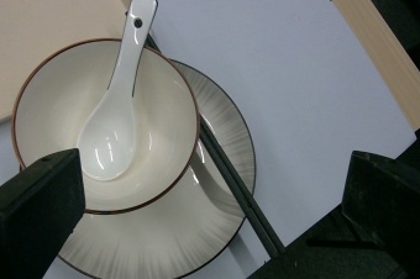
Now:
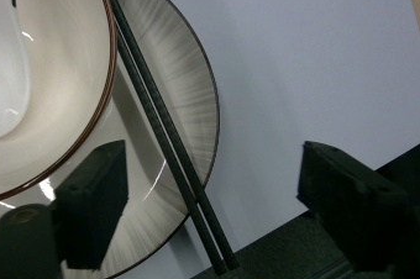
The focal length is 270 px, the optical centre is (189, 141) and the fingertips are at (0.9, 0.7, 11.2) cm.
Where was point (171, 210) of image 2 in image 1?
[231, 217]
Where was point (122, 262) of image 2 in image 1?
[204, 257]
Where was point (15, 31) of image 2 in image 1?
[131, 111]
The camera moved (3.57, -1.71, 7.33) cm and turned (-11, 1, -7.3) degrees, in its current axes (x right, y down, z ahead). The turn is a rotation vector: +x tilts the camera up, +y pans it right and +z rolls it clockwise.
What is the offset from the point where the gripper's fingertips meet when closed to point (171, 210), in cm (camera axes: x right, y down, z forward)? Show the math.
Match in image 1: (231, 217)
Lens distortion: small
Without the rotation = (231, 217) rotated by (11, -1, 7.3) degrees = (218, 168)
Disparity in x = 218 - 171 = 47 px
Pixels from centre = 218 - 189 = 29 px
Depth = (focal length * move right - pixels from centre * move ahead) / disparity = (270 * 3.57 - 29 * 7.33) / 47 = (963.9 - 212.57) / 47 = 751.33 / 47 = 16.0 cm
Right of the camera = (x - centre x) * depth / focal length = (171 - 189) * 16.0 / 270 = -1.1 cm
Down from the camera = (y - centre y) * depth / focal length = (210 - 141) * 16.0 / 270 = 4.1 cm
From the fingertips = (right, down, depth) - fingertips = (-1.1, 4.1, 16.0) - (0.9, 0.7, 11.2) = (-2.0, 3.4, 4.8) cm
Between the fingers? no
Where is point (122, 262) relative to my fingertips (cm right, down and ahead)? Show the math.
Match in image 1: (204, 257)
Lens distortion: small
Without the rotation = (204, 257) rotated by (11, -1, 7.3) degrees = (188, 200)
Disparity in x = 188 - 122 = 66 px
Pixels from centre = 188 - 189 = -1 px
Depth = (focal length * move right - pixels from centre * move ahead) / disparity = (270 * 3.57 - (-1) * 7.33) / 66 = (963.9 - (-7.33)) / 66 = 971.23 / 66 = 14.7 cm
Right of the camera = (x - centre x) * depth / focal length = (122 - 189) * 14.7 / 270 = -3.6 cm
Down from the camera = (y - centre y) * depth / focal length = (262 - 141) * 14.7 / 270 = 6.6 cm
From the fingertips = (right, down, depth) - fingertips = (-3.6, 6.6, 14.7) - (0.9, 0.7, 11.2) = (-4.5, 5.9, 3.5) cm
Between the fingers? no
